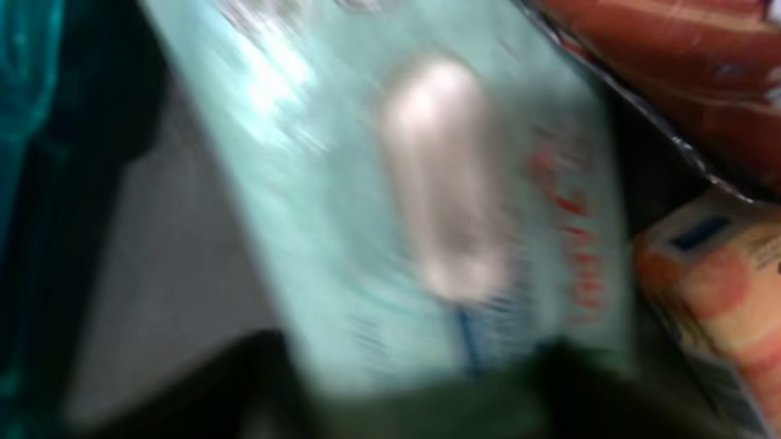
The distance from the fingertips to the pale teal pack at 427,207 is 4.0 centimeters.
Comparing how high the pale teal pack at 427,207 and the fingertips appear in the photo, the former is higher.
